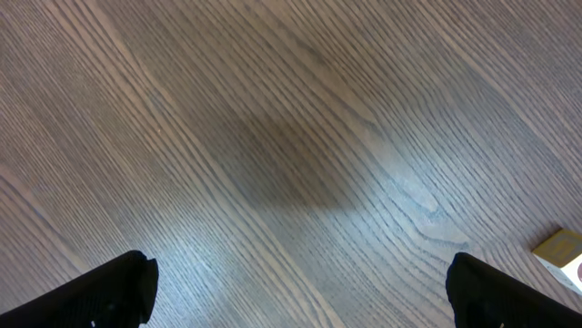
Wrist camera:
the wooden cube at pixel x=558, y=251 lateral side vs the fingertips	right
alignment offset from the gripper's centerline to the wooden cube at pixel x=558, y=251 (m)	right by 0.193, down by 0.077
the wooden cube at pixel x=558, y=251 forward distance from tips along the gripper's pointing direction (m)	0.091
